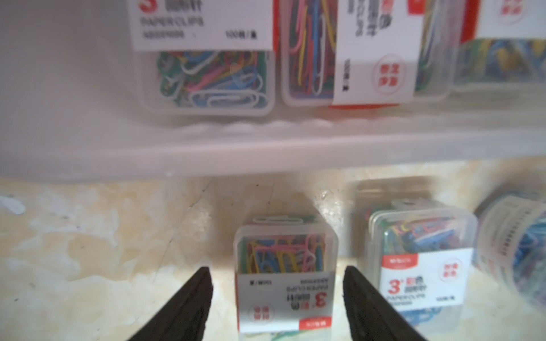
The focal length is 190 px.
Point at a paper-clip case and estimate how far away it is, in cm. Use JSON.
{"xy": [286, 251], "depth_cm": 9.5}
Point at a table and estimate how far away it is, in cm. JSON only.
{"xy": [88, 251], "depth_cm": 10.8}
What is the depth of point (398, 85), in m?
0.074
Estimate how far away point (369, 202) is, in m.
0.114
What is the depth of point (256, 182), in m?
0.106
